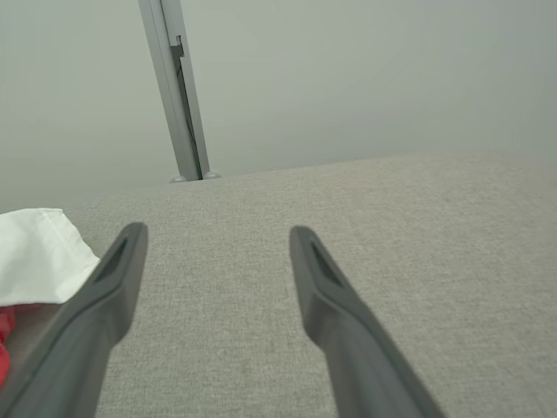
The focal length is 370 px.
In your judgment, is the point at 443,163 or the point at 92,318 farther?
the point at 443,163

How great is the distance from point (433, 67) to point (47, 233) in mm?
640

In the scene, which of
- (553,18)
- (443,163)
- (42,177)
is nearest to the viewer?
(443,163)

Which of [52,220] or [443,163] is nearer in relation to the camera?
[52,220]

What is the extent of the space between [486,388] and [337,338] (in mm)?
146

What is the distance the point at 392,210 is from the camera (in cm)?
32.0

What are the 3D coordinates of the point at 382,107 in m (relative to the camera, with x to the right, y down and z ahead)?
(0.181, -0.179, 0.676)

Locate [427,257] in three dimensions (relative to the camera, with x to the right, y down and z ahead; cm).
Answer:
(10.1, 3.4, 26.6)

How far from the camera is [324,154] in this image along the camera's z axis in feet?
2.329

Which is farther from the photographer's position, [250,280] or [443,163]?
[443,163]

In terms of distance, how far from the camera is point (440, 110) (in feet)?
2.253

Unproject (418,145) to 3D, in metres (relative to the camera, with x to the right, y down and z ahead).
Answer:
(0.257, -0.118, 0.717)

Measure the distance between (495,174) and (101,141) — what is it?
0.618 metres

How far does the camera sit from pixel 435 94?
673 mm

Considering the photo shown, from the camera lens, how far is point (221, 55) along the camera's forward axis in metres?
0.604

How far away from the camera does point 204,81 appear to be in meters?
0.622

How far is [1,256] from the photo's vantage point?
20.7 cm

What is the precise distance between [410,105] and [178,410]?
0.643m

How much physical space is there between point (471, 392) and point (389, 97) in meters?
0.571

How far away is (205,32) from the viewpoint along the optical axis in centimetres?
58.4

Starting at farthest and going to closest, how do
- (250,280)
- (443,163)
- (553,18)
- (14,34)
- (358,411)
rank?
(553,18) → (14,34) → (443,163) → (250,280) → (358,411)

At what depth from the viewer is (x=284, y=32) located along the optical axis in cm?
59.8
